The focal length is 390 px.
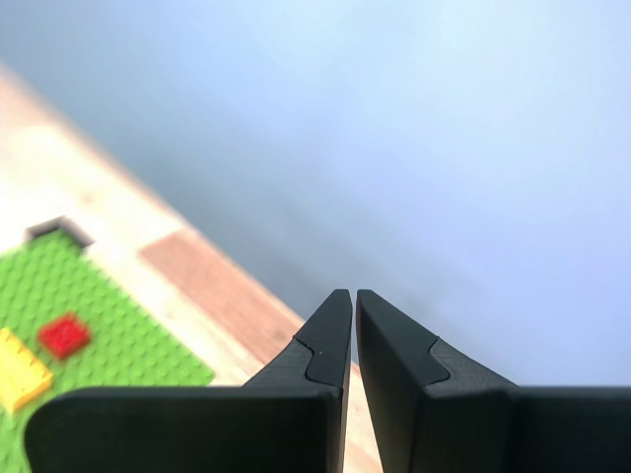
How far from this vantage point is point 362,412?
1.553 ft

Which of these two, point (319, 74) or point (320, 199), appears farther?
point (320, 199)

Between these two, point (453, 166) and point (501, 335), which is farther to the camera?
point (501, 335)

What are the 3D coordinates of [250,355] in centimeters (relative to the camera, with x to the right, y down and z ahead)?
(-8.5, 14.2, 46.4)

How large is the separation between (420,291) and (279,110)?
0.597 m

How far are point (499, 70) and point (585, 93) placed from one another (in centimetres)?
15.5

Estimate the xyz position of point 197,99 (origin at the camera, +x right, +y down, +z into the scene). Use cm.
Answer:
(-36.1, -39.9, 112.3)

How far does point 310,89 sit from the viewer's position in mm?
950

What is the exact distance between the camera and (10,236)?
1.428 ft

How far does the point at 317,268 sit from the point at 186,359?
0.738 meters

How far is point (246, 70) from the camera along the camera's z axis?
1.014 metres

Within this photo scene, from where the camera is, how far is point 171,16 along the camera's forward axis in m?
1.061

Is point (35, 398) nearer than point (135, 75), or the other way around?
point (35, 398)

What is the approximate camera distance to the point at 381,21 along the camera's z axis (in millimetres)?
815

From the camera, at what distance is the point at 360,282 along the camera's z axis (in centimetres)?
109.8

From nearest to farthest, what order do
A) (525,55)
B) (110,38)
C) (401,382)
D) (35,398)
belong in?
(401,382), (35,398), (525,55), (110,38)

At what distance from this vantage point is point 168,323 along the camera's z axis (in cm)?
44.6

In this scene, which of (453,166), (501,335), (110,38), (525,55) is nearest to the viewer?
(525,55)

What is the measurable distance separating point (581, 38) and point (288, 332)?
70.2 cm

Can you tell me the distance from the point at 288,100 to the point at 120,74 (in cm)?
62.8

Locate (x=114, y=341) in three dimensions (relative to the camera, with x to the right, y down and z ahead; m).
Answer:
(-0.216, 0.110, 0.403)

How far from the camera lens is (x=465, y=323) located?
98.5 cm

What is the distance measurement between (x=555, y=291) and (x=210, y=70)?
1.027 metres
